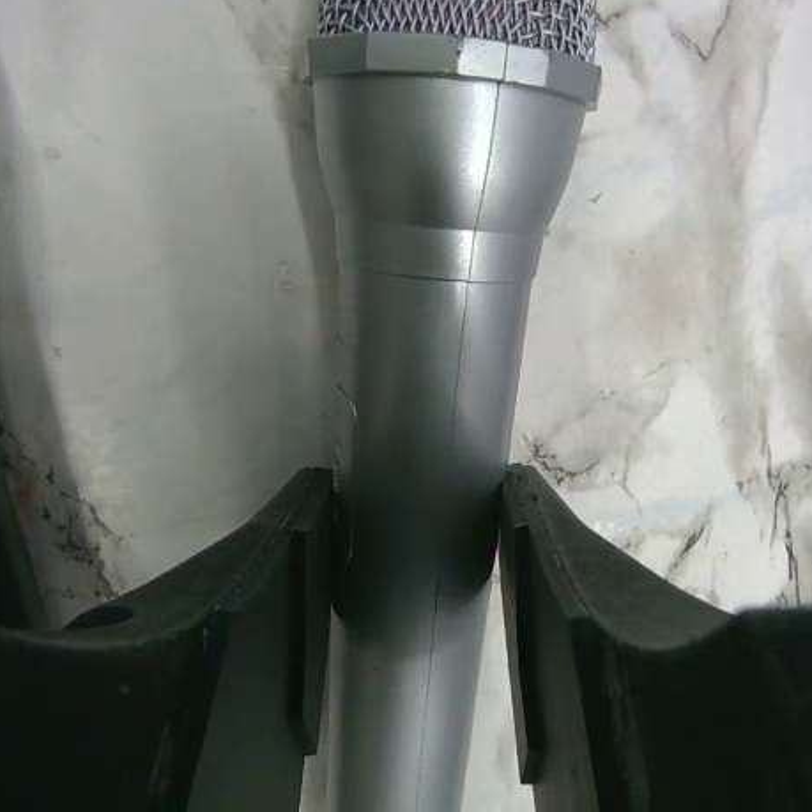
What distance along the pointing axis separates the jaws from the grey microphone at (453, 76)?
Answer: about 0.020 m
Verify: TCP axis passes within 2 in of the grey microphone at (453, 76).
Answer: no
